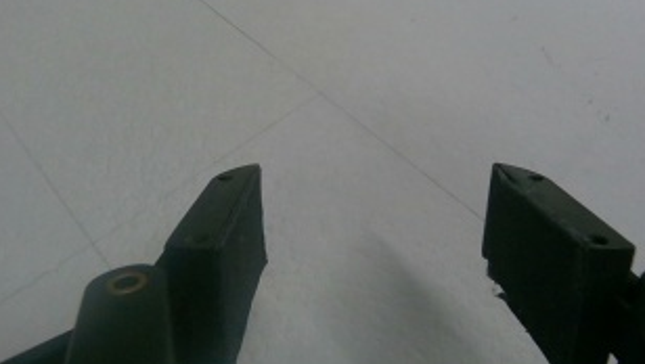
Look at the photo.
> Of the spot at pixel (522, 270) and the spot at pixel (114, 187), which has the smaller depth? Reply in plain English.
The nearer to the camera, of the spot at pixel (522, 270) and the spot at pixel (114, 187), is the spot at pixel (522, 270).
> How much distance lies between the spot at pixel (564, 333) and the spot at pixel (114, 187), point to point? Reply in plain English.
Measured point to point, the spot at pixel (564, 333) and the spot at pixel (114, 187) are 13.6 centimeters apart.
> When you look at this picture and think about how far things are from the camera, which would you say is nearer, the spot at pixel (564, 333) or the spot at pixel (319, 3)? Reply in plain English.
The spot at pixel (564, 333) and the spot at pixel (319, 3) differ in depth, and the closer of them is the spot at pixel (564, 333).
> how far away is the spot at pixel (539, 331) from the camera in this shot
Reply in plain English.
The spot at pixel (539, 331) appears at a camera distance of 8.0 centimeters.
> Measure how far the spot at pixel (319, 3) and the spot at pixel (539, 331) are from each other. Reply in plain English.
The straight-line distance between the spot at pixel (319, 3) and the spot at pixel (539, 331) is 17.2 centimeters.
> Report the depth value at the spot at pixel (530, 13). Reply in plain English.
Along the camera's viewing axis, the spot at pixel (530, 13) is 20.6 centimeters out.
> what depth is the spot at pixel (599, 40) at
Reply in plain English.
The distance from the camera to the spot at pixel (599, 40) is 19.6 centimeters.
